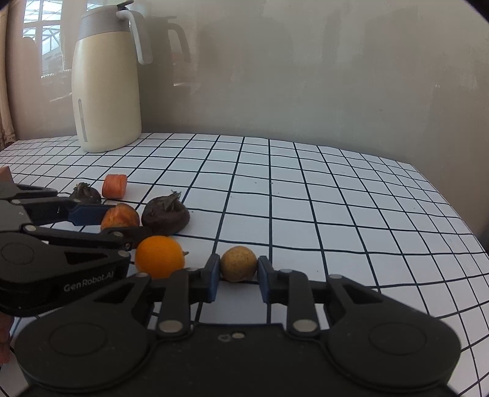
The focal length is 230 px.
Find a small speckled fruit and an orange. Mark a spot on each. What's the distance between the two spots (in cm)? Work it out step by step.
Small speckled fruit: at (238, 261), depth ≈ 13.8 cm
Orange: at (160, 255), depth ≈ 14.5 cm
Offset in the image plane ≈ 5.3 cm
Depth offset = 14.5 - 13.8 = 0.7 cm
Total distance = √(offset in the image plane² + depth offset²) = √(5.3² + 0.7²) = 5.3 cm
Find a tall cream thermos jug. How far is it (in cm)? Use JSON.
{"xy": [104, 73], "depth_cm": 27.6}
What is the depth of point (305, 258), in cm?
18.7
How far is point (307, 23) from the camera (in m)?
0.303
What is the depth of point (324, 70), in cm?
35.2
